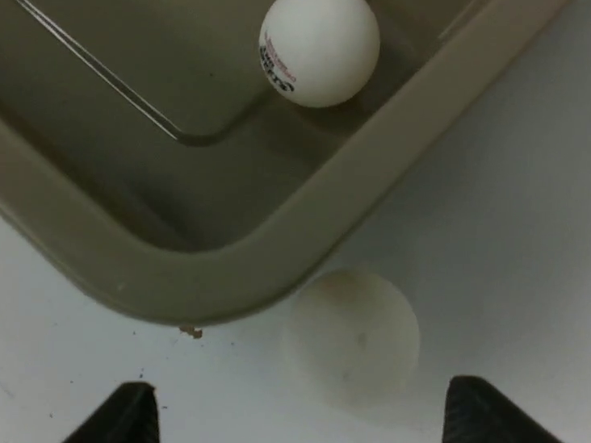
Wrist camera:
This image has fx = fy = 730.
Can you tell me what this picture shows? A white ball with printed writing sits in a grey-green tray, with another pale, round, ball-like object just outside it on a white surface and two dark gripper tips at the bottom edge.
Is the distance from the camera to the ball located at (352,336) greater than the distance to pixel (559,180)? Nope
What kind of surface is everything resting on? It's a plain white or pale grey surface with a few small dark specks.
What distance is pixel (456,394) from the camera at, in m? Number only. 0.108
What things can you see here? I can see a grey-green tray, a white ball with print on it, a pale round ball-like object, a small brown speck and two dark gripper tips.
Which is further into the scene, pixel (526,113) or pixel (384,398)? pixel (526,113)
